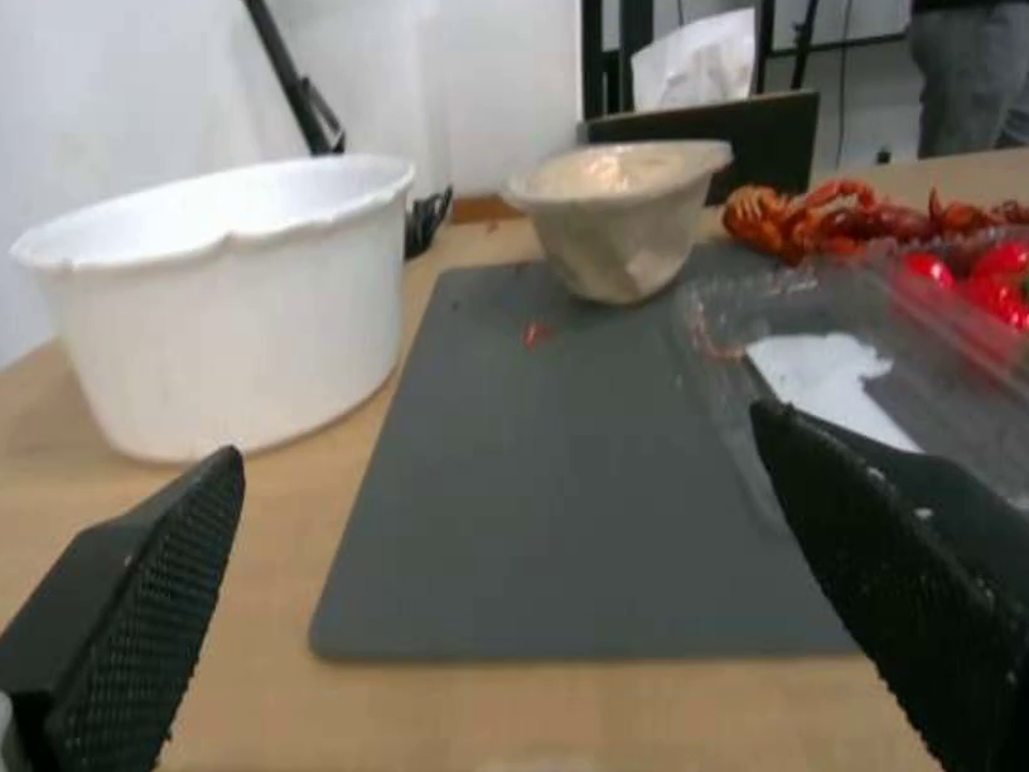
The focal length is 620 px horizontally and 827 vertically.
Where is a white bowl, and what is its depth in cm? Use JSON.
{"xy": [228, 295], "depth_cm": 28.4}
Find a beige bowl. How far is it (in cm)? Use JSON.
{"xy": [619, 216], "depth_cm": 37.4}
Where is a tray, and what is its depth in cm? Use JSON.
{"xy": [885, 347], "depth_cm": 30.5}
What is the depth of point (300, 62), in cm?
75.8
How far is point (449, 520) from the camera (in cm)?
25.8
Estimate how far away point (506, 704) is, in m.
0.182
